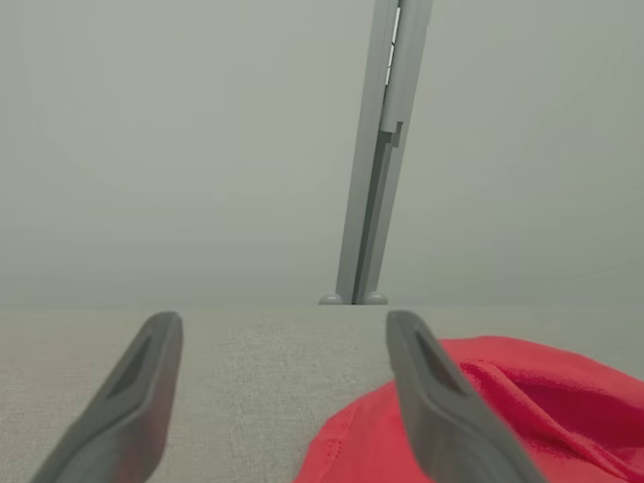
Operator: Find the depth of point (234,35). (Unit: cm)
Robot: Somewhere near 62.6 cm.
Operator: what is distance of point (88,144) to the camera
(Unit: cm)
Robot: Looks like 63.8 cm.
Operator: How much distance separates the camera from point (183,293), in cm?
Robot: Estimated at 74.1 cm.
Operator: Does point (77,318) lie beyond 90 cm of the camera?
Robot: no
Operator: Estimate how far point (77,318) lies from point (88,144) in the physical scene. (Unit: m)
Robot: They're about 0.312 m apart.
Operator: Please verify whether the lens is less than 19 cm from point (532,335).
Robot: no
